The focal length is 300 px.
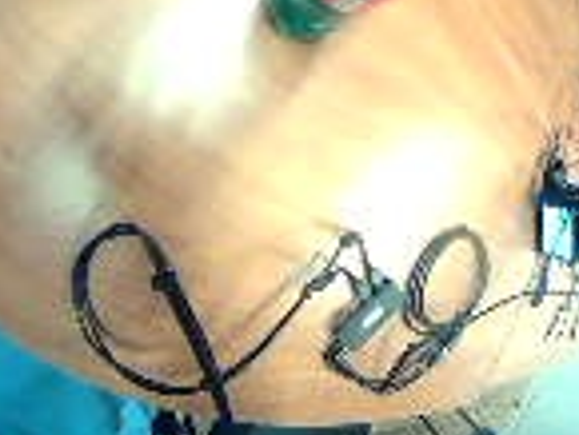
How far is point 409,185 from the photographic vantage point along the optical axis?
0.33m

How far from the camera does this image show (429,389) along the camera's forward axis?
0.45m

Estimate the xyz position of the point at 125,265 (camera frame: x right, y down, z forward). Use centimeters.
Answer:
(-13.0, 4.3, 23.9)

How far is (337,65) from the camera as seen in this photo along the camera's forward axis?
26.1 centimetres

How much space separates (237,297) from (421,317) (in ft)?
0.80

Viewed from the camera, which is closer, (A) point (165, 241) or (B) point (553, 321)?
(A) point (165, 241)

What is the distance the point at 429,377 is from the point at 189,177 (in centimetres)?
44.9

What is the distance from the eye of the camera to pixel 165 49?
21.0cm

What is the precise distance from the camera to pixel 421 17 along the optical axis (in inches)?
10.88

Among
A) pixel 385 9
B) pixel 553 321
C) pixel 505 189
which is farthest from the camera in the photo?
pixel 553 321

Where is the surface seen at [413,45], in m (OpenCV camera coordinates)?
(0.135, -0.192, 0.283)

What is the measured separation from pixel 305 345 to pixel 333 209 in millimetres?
152

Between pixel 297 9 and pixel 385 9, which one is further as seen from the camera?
pixel 385 9

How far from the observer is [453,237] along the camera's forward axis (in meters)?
0.36

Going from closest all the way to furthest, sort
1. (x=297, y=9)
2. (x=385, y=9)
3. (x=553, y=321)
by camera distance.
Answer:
1. (x=297, y=9)
2. (x=385, y=9)
3. (x=553, y=321)

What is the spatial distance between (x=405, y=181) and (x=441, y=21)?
21.3 centimetres

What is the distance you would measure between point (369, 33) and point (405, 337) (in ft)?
1.27

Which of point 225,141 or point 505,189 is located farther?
point 505,189

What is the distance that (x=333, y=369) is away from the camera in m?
0.34

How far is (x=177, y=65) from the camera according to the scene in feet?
0.71

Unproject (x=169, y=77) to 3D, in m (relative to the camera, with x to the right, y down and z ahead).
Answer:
(-0.098, -0.100, 0.218)

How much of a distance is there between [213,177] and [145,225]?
0.07 meters

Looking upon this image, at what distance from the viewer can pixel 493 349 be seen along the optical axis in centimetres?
50.1
